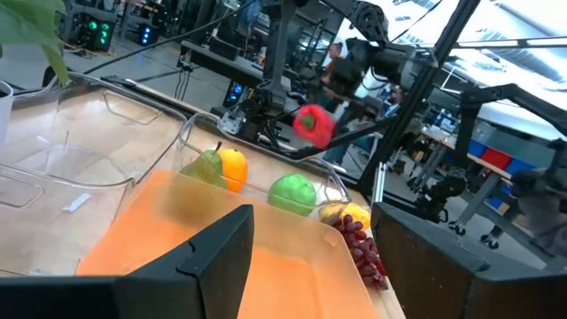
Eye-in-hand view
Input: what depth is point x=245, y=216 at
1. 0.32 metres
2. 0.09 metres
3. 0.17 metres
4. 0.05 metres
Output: 2
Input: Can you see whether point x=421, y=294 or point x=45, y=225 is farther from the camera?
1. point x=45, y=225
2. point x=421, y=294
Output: 1
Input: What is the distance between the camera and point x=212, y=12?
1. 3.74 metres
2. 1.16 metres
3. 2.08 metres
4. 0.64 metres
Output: 2
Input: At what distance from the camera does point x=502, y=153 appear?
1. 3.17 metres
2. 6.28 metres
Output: 1
